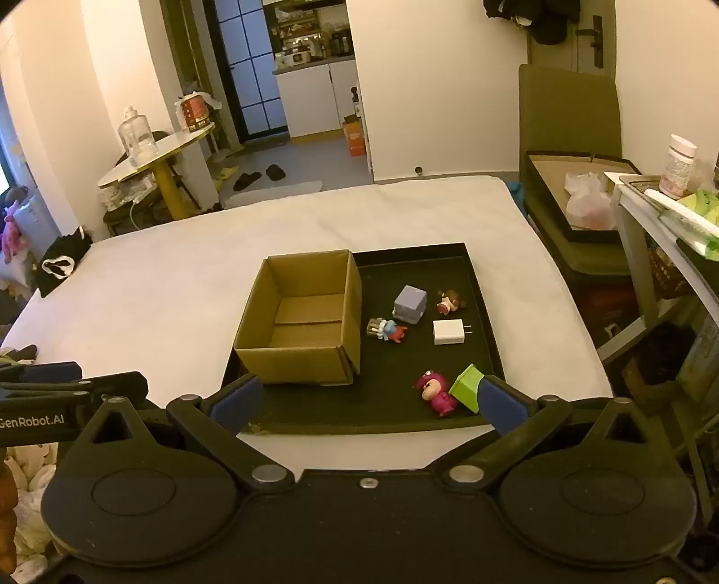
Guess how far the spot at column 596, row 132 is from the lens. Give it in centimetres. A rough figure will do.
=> 74 centimetres
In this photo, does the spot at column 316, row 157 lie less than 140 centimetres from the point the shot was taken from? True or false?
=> false
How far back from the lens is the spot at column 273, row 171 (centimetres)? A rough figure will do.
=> 214 centimetres
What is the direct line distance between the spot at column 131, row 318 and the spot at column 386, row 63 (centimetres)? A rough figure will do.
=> 147 centimetres
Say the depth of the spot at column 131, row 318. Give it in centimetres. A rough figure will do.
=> 62 centimetres
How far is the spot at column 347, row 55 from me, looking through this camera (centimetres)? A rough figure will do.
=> 224 centimetres
